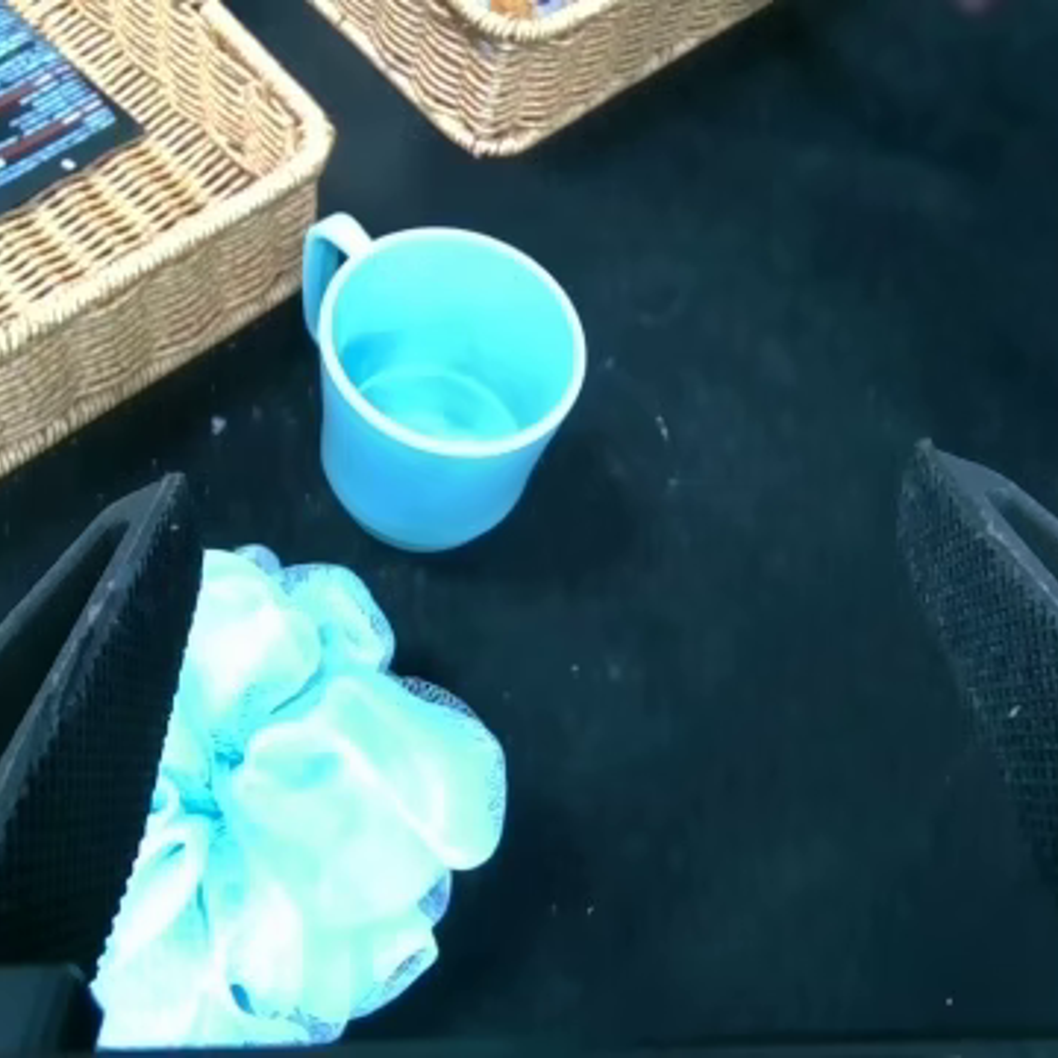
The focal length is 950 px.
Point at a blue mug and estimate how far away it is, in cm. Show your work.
Location: (442, 312)
Opposite edges: (443, 230), (443, 548)
Span in pixels = 548 - 230 = 318 px
Real span: about 10.6 cm
Distance = focal length * real span / span in pixels = 950 * 10.6 / 318 = 31.7 cm
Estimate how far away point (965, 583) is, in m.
0.104
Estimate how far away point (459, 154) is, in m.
0.431
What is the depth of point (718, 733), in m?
0.338
